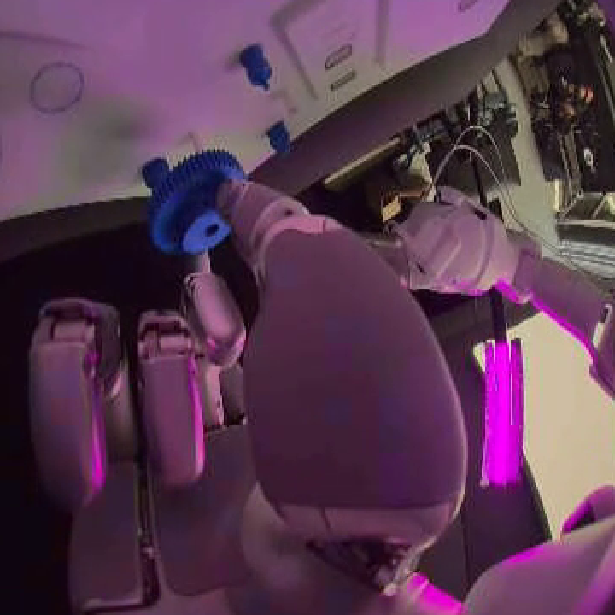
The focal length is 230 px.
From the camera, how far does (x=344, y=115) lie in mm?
262

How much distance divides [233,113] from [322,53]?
0.074 metres

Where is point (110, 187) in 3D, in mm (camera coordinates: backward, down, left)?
(-120, -73, 147)

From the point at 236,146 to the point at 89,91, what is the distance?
0.153m

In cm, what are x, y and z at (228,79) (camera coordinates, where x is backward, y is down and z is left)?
(-10.5, -11.1, 4.4)

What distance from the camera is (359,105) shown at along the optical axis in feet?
0.818

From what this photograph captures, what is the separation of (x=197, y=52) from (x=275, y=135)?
12.9 cm

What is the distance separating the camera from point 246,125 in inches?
6.63

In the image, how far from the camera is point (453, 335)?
2314mm

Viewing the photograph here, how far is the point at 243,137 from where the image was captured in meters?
0.185

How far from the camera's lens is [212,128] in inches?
5.69

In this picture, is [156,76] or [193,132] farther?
[193,132]

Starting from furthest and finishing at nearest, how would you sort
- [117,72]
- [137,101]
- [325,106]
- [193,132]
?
1. [325,106]
2. [193,132]
3. [137,101]
4. [117,72]

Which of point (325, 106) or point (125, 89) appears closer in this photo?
point (125, 89)

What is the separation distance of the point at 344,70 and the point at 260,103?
2.92 inches

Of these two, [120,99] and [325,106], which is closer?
[120,99]

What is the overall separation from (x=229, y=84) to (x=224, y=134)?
0.181 feet

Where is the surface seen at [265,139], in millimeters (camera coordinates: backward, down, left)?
(-214, -143, 40)

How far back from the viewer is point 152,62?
0.063 meters

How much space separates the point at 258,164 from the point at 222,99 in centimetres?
16.1

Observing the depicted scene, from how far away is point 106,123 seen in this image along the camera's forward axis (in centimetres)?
7.2

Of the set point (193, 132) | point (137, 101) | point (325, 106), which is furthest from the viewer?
point (325, 106)

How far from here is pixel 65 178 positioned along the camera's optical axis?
77 mm
